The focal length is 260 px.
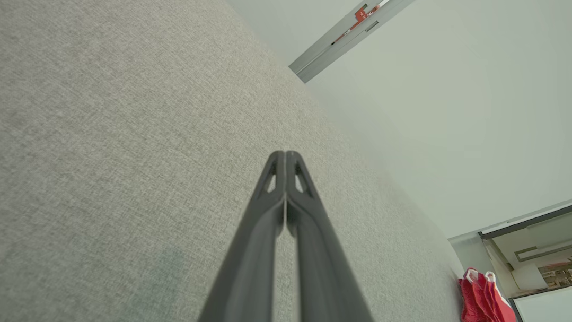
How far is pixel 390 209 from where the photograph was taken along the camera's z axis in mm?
423

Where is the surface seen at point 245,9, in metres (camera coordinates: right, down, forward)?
(-0.104, -0.393, 0.637)

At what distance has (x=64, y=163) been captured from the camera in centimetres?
12.7

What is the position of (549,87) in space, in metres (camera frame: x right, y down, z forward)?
(0.713, -0.198, 0.676)

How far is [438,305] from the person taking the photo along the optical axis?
1.293 ft

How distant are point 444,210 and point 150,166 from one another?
3.799 feet

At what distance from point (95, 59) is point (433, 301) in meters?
0.490

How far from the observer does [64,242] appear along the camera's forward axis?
0.116 m

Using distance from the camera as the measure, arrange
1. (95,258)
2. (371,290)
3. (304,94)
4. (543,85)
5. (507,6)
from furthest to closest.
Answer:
(543,85), (507,6), (304,94), (371,290), (95,258)

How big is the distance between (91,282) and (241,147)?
13.7cm

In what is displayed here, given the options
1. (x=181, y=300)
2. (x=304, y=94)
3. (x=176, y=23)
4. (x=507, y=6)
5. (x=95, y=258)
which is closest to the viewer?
(x=95, y=258)

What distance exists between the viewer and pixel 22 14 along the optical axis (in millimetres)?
138

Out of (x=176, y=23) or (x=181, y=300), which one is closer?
(x=181, y=300)

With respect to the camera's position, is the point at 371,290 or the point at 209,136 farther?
the point at 371,290

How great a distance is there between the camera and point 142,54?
191 millimetres

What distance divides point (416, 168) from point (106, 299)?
3.172 feet

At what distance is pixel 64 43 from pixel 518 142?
1084 millimetres

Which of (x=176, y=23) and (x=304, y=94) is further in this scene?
(x=304, y=94)

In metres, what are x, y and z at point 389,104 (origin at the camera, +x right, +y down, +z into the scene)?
(0.309, -0.169, 0.769)

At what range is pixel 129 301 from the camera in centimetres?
12.7

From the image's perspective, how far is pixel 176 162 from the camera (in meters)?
0.173

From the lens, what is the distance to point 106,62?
0.542 feet

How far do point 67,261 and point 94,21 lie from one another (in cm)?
16.3
